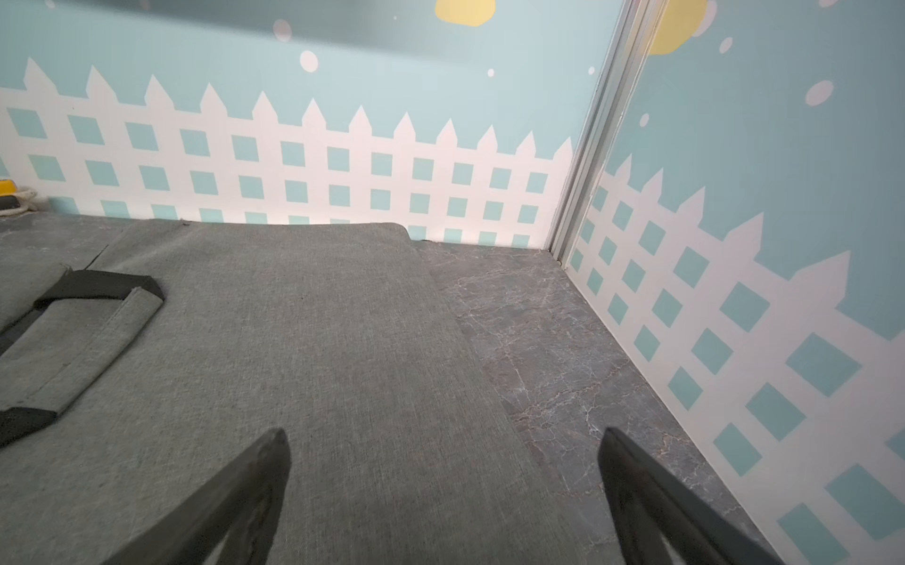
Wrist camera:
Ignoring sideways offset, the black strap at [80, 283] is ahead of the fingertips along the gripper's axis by 6.2 in.
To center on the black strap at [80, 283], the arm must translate left.
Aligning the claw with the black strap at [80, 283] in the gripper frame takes 11.5 in to the left and 1.2 in down.
